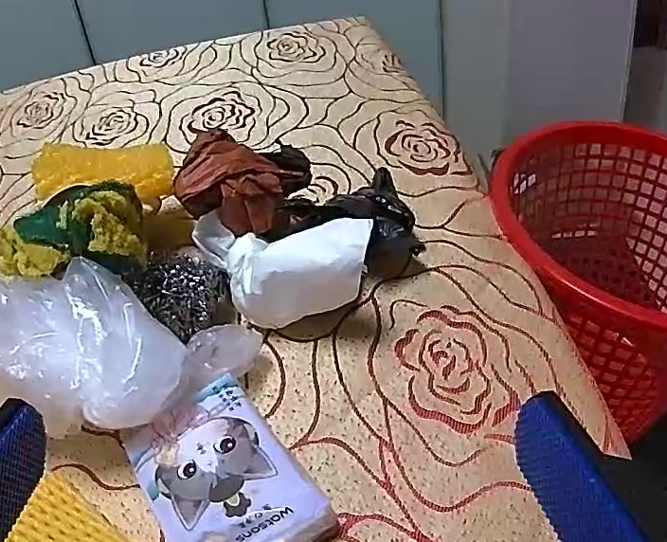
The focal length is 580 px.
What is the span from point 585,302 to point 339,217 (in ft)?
0.427

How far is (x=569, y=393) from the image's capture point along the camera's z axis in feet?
0.778

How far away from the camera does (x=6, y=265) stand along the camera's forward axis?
231 millimetres

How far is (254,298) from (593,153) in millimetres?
294

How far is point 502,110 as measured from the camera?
1079 mm

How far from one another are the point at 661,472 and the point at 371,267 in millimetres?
304

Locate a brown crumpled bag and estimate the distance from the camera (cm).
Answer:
(239, 180), 26.2 cm

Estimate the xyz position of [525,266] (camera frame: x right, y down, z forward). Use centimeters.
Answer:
(10.1, -0.2, 29.7)

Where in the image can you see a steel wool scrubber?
(187, 289)

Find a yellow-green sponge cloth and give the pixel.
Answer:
(78, 223)

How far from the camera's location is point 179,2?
1019mm

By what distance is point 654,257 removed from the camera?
0.426 m

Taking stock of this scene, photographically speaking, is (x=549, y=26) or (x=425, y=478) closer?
(x=425, y=478)

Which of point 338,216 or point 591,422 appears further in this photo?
point 338,216

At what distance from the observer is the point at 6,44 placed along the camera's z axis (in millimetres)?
961

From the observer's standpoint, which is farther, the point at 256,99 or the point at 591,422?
the point at 256,99

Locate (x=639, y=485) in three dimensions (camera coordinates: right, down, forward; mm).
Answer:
(49, 34, 79)

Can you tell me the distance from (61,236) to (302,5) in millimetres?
1015

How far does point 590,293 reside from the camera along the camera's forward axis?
0.272 metres

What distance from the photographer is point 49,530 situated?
0.185 metres

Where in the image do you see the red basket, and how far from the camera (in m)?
[646, 246], 0.429 m
